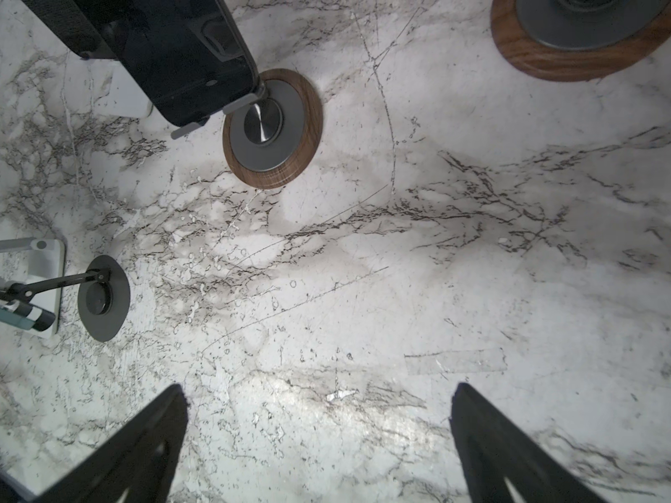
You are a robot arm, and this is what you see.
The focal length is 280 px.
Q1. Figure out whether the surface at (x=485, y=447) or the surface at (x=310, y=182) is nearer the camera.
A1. The surface at (x=485, y=447)

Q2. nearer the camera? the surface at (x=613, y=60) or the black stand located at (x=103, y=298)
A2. The surface at (x=613, y=60)

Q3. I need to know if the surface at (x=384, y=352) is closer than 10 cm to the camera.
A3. Nope

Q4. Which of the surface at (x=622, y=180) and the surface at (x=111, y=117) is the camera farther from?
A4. The surface at (x=111, y=117)

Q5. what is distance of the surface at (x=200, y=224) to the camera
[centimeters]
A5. 25.3 cm

